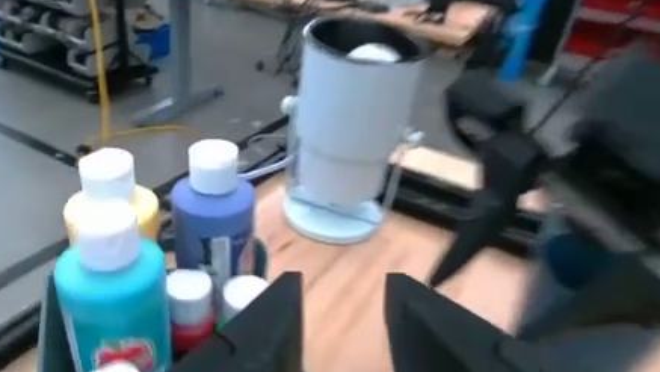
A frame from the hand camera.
Poking the white cap at x=212, y=153 so it drifts away from the teal bottle at x=111, y=268: right or left side, as the camera sees it?
A: left B: right
A
If the image were rotated 180 degrees, which side of the white cap at x=212, y=153 would the teal bottle at x=111, y=268 be on, right or left?
A: right B: left
A
If a horizontal line sweeps up the photo from its bottom edge, which would it touch first, the teal bottle at x=111, y=268 or the white cap at x=212, y=153?
A: the white cap B: the teal bottle
B
